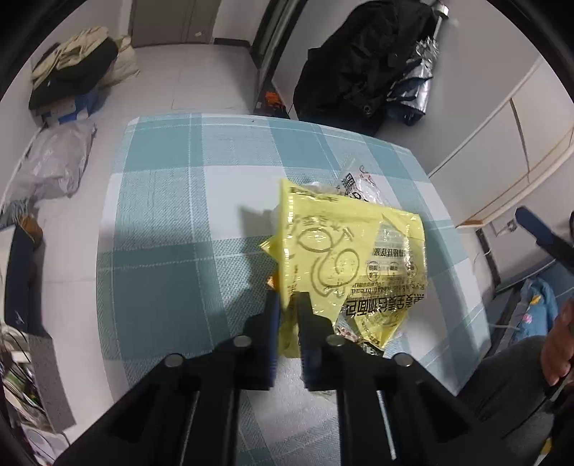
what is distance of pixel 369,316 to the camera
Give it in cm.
Approx. 13.4 cm
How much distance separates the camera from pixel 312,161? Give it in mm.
Approx. 217 mm
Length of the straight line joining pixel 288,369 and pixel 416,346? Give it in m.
Approx. 0.129 m
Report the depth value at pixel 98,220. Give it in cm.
Approx. 47.4 cm
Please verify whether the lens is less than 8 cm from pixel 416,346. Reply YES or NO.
NO
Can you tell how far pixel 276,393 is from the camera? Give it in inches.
Approx. 4.5 in
